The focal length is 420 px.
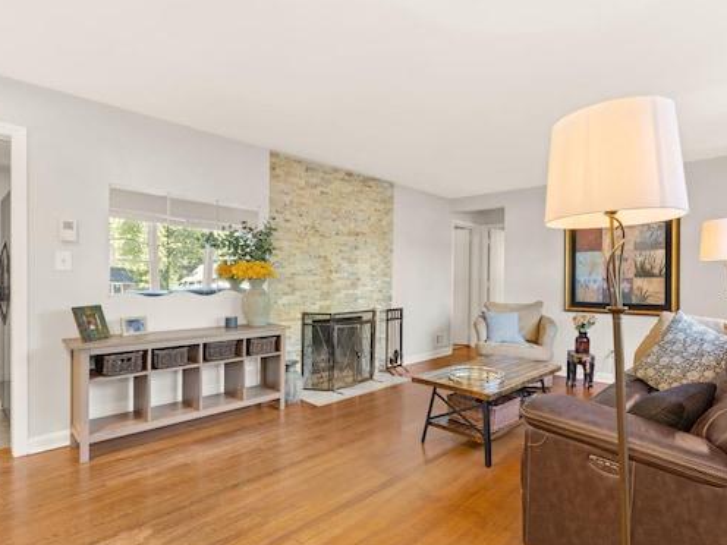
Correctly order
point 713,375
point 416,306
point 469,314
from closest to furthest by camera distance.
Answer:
1. point 713,375
2. point 416,306
3. point 469,314

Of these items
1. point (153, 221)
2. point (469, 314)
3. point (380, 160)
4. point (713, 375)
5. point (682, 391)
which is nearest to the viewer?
point (682, 391)

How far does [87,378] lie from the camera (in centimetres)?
273

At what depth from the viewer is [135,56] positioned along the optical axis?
2.50 metres

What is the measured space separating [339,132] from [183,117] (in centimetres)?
124

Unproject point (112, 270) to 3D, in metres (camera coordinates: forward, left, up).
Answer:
(3.24, 1.90, 0.01)

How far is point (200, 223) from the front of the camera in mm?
3691

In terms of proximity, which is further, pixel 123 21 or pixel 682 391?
pixel 123 21

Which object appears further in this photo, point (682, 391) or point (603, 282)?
point (603, 282)

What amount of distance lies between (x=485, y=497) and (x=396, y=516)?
537 millimetres

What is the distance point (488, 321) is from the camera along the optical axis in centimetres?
480

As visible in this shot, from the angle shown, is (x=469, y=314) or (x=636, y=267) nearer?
(x=636, y=267)

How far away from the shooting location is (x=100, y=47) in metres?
2.42

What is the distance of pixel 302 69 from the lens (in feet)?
8.38

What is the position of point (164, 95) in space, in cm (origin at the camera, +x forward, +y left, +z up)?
(300, 138, 123)

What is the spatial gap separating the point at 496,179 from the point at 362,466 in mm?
3893

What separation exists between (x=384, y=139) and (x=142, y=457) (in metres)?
3.11

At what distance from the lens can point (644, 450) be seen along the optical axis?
1389 millimetres

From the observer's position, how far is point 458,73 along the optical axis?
254 centimetres

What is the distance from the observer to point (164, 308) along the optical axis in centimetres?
347

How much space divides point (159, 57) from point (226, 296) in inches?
78.4

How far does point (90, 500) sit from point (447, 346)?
506cm

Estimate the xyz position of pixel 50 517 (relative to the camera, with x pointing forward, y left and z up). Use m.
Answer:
(2.07, 1.54, -1.21)
